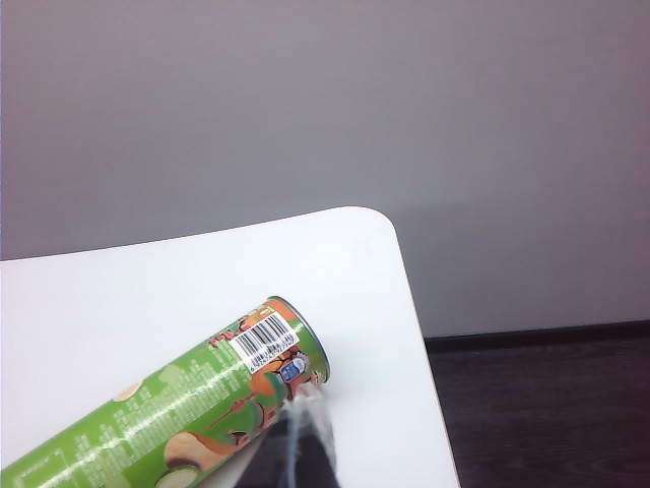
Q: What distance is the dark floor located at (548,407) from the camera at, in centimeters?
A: 106.7
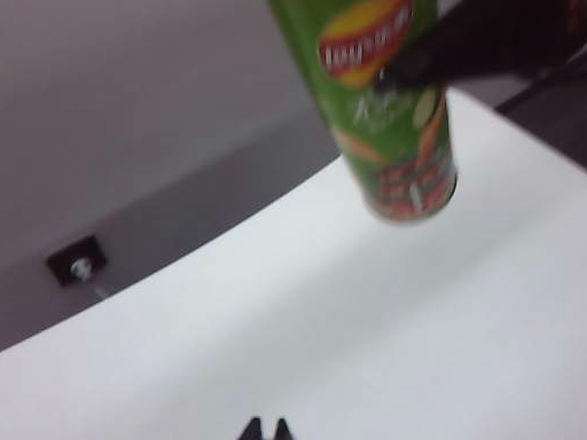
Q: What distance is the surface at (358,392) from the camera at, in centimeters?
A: 45.3
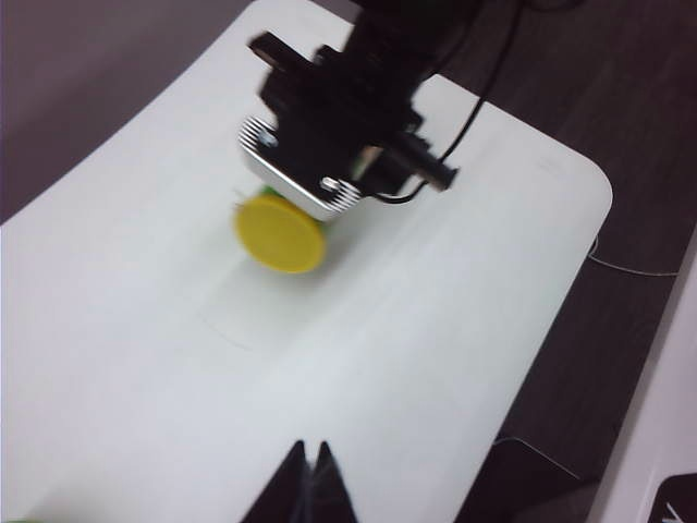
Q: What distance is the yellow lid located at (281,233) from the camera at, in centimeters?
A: 33.5
